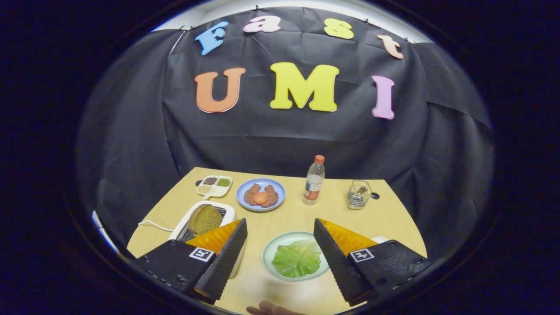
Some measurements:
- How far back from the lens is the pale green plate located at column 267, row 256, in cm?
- Close to 29.8 centimeters.
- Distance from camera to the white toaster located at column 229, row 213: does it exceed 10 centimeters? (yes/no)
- yes
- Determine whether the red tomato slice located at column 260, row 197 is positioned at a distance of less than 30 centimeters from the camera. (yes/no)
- no
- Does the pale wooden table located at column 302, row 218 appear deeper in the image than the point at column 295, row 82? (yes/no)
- no
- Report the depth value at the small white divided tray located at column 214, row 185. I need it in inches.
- I'd say 22.6 inches.
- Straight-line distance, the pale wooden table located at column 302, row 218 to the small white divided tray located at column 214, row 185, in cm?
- Around 41.0 centimeters, point to point.
